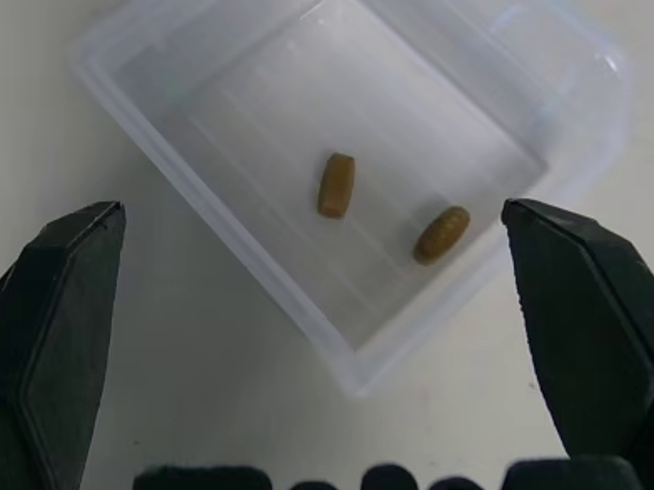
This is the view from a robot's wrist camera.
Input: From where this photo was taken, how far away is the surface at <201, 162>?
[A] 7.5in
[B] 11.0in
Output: A
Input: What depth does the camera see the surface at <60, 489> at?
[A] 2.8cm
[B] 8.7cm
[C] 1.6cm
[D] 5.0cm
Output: B
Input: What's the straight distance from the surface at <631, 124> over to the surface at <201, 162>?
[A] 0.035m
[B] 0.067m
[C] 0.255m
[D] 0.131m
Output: D
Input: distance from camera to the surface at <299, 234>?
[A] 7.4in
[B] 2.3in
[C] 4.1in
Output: A
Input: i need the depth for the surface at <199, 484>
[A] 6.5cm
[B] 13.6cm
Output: A
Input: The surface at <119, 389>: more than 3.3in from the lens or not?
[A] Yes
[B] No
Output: A
